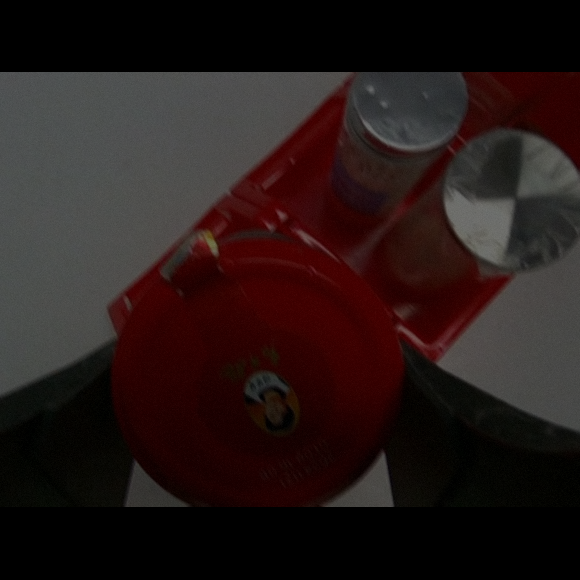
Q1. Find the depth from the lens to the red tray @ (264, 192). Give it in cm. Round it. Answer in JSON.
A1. {"answer_cm": 34}

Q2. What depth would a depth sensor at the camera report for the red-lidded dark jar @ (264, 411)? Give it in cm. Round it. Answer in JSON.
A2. {"answer_cm": 11}

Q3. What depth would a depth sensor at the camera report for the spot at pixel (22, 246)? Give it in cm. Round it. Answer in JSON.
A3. {"answer_cm": 36}

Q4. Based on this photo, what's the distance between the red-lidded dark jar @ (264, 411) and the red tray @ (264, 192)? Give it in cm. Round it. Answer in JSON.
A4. {"answer_cm": 25}

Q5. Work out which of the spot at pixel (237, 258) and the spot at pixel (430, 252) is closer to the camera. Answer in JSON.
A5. {"answer": "spot at pixel (237, 258)"}

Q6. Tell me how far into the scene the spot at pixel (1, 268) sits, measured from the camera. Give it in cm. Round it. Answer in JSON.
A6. {"answer_cm": 36}

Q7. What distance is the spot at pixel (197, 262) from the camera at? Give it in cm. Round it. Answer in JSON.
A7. {"answer_cm": 10}

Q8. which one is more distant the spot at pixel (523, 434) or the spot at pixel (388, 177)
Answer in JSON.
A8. {"answer": "spot at pixel (388, 177)"}

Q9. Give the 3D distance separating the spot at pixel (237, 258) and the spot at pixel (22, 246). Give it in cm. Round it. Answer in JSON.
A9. {"answer_cm": 33}

